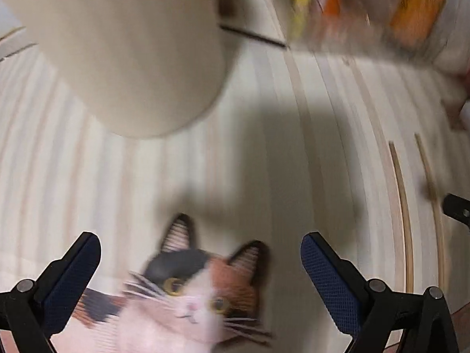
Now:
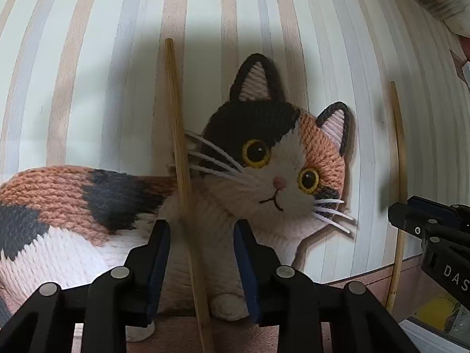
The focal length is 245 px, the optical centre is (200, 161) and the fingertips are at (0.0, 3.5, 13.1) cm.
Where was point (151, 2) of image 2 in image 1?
[112, 178]
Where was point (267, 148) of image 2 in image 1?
[182, 283]
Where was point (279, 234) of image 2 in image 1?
[195, 339]
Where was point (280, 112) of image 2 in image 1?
[193, 257]
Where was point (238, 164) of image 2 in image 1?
[163, 293]
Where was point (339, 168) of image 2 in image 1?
[248, 295]
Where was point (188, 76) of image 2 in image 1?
[132, 235]
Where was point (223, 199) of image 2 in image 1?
[154, 313]
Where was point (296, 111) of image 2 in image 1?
[206, 255]
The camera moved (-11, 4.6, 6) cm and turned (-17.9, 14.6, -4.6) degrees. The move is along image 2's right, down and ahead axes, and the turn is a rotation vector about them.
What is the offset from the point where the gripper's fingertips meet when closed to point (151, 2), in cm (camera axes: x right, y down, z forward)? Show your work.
In image 1: (112, 178)
Lens distortion: significant, but it mostly cancels in the depth
Corrected for the turn = (112, 178) rotated by (17.9, -14.6, 4.6) degrees = (29, 85)
Parallax in x = 29 - 151 = -122 px
Pixels from centre = 29 - 200 = -171 px
Depth = (focal length * move right - pixels from centre * move ahead) / parallax = (245 * (-11) - (-171) * 6) / (-122) = (-2695 - (-1026)) / (-122) = -1669 / (-122) = 13.7 cm
Right of the camera: about -3.3 cm
Down from the camera: about -10.7 cm
From the fingertips = (right, down, depth) - fingertips = (-3.3, -10.7, 13.7) - (0.0, 3.5, 13.1) = (-3.3, -14.2, 0.6) cm
Would closing now pinch that exact spot? no
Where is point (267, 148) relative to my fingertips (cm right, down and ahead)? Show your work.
In image 1: (182, 283)
Lens distortion: significant, but it mostly cancels in the depth
Corrected for the turn = (182, 283) rotated by (17.9, -14.6, 4.6) degrees = (115, 197)
Parallax in x = 115 - 267 = -152 px
Pixels from centre = 115 - 200 = -85 px
Depth = (focal length * move right - pixels from centre * move ahead) / parallax = (245 * (-11) - (-85) * 6) / (-152) = (-2695 - (-510)) / (-152) = -2185 / (-152) = 14.4 cm
Right of the camera = (x - centre x) * depth / focal length = (267 - 200) * 14.4 / 245 = 3.9 cm
Down from the camera = (y - centre y) * depth / focal length = (148 - 161) * 14.4 / 245 = -0.8 cm
From the fingertips = (right, down, depth) - fingertips = (3.9, -0.8, 14.4) - (0.0, 3.5, 13.1) = (3.9, -4.3, 1.3) cm
Would closing now pinch that exact spot? no
